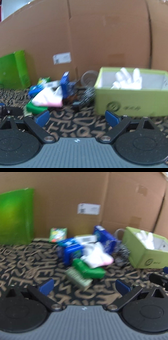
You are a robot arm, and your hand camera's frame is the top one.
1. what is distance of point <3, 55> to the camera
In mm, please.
452
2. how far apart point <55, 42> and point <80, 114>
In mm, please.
309
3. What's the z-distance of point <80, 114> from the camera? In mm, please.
267
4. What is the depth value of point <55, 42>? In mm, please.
379
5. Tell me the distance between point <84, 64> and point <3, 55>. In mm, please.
541
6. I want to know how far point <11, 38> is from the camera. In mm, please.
397
